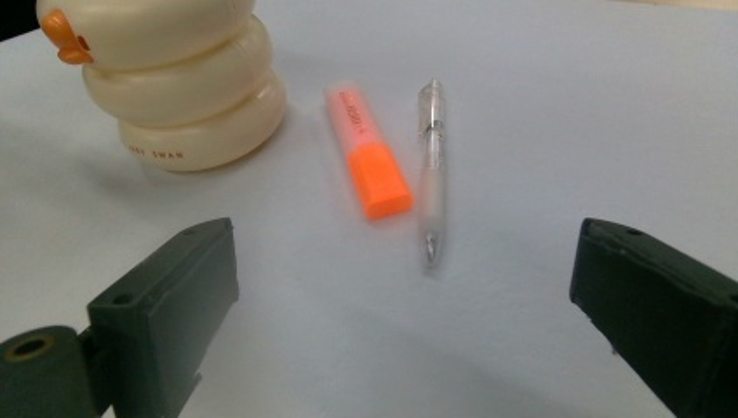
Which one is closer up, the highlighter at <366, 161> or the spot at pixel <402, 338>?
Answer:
the spot at pixel <402, 338>
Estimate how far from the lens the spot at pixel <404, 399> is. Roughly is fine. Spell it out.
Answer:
five inches
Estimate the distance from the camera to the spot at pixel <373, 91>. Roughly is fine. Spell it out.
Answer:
ten inches
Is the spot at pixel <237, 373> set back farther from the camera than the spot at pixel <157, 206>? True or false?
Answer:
false
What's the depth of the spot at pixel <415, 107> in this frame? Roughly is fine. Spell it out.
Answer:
ten inches
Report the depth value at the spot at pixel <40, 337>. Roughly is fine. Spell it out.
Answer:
two inches
